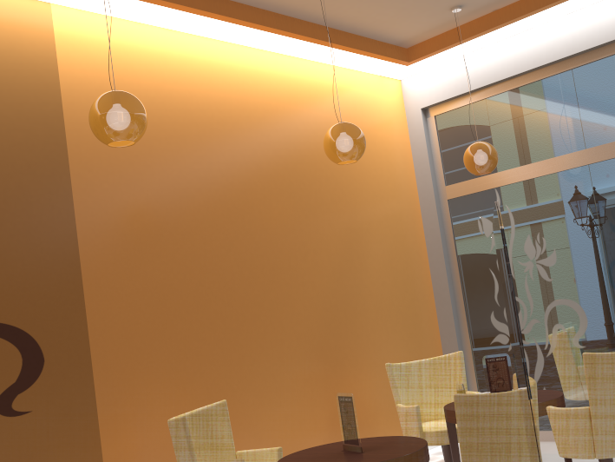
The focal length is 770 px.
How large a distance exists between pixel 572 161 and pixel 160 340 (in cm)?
407

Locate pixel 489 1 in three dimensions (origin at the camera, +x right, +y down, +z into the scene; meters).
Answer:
(1.60, -2.02, 6.78)

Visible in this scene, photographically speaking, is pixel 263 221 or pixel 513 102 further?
pixel 513 102

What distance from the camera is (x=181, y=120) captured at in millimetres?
6056

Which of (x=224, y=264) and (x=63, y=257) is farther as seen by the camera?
(x=224, y=264)

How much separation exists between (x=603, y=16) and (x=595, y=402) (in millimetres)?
3691

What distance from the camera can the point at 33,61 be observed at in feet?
17.2

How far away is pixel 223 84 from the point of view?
6.44 metres

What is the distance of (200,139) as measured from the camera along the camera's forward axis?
6.16m

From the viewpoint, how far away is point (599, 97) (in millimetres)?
6879

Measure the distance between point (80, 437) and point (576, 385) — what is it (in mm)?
4475

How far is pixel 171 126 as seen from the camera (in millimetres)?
5969

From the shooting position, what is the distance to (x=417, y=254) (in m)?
7.96

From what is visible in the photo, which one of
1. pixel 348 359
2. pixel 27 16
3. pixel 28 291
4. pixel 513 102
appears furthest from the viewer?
pixel 513 102

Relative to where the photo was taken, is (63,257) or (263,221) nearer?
(63,257)

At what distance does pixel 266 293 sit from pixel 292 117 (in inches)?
65.6

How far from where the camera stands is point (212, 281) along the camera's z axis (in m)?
5.98

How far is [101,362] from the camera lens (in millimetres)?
5181

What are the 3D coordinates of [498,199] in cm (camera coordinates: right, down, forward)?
(189, -31, 760)

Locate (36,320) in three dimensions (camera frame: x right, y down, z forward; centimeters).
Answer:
(-172, 57, 492)

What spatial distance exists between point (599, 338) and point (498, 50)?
9.51 feet

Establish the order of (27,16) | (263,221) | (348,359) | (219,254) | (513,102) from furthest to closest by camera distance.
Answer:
1. (513,102)
2. (348,359)
3. (263,221)
4. (219,254)
5. (27,16)

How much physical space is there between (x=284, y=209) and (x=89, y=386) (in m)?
2.36
